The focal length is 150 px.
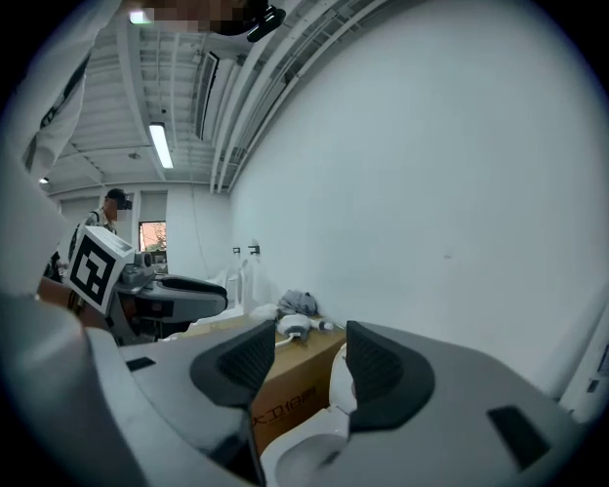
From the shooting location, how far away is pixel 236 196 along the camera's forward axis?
105.20 inches

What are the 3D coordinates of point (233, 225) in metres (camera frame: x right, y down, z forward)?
(-1.458, -0.368, 2.882)

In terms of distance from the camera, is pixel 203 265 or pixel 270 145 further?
pixel 203 265

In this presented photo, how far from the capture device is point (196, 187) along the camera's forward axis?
286.4 centimetres

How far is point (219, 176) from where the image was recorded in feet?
8.377

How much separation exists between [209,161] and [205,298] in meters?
3.202

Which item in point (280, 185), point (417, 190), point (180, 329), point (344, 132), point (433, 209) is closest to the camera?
point (180, 329)

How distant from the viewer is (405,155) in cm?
45.1

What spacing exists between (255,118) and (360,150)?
1.540m

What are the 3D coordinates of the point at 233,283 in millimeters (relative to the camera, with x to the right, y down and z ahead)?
(-1079, 603, 2085)

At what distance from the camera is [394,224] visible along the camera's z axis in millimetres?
510

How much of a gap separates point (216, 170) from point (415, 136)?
9.246 feet

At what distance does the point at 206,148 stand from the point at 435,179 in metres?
2.975

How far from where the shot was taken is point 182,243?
8.865ft

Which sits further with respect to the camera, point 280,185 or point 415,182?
point 280,185

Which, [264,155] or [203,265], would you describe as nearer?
[264,155]

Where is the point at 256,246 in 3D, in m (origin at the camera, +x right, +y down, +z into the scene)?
(-0.565, 0.033, 1.685)

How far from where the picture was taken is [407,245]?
0.472 metres

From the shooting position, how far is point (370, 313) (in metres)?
0.588

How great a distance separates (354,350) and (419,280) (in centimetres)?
50.4

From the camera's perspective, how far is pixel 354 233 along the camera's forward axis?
0.662 m

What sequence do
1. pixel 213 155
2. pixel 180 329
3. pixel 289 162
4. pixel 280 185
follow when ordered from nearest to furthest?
pixel 180 329 → pixel 289 162 → pixel 280 185 → pixel 213 155

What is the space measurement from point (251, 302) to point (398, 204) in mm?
1308
